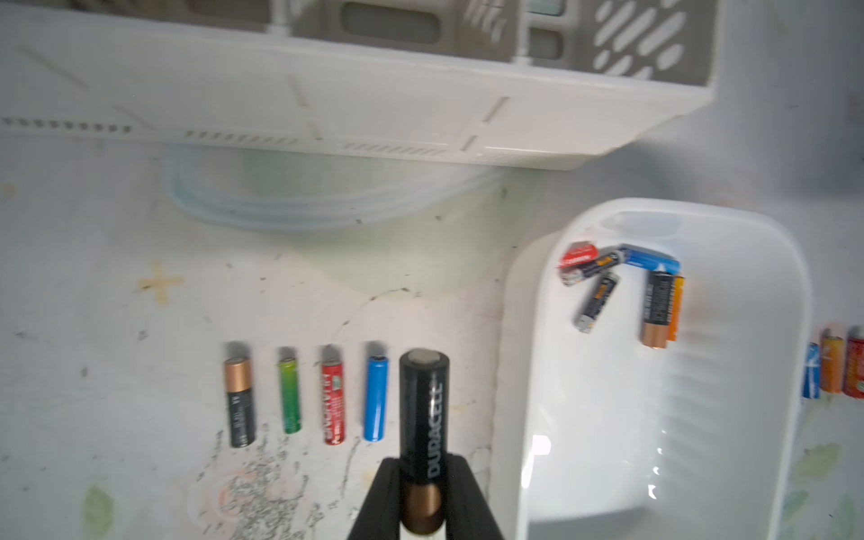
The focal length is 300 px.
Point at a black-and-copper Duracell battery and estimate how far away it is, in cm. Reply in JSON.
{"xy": [424, 366], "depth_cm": 8.1}
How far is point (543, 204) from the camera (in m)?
0.202
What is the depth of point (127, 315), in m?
0.173
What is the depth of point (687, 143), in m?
0.213
